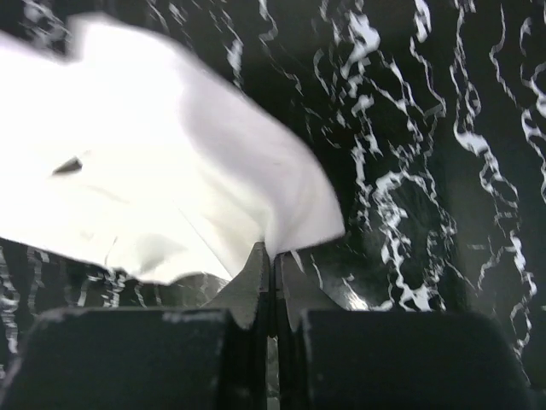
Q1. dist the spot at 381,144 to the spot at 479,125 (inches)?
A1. approx. 3.4 inches

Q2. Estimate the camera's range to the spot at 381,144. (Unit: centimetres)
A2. approx. 31.3 centimetres

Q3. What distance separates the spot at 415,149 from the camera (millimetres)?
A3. approx. 307 millimetres

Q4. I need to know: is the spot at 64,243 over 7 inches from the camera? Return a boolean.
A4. true

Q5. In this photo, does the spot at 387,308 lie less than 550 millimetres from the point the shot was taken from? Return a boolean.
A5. true

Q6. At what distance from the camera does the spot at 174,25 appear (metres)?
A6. approx. 0.345 metres

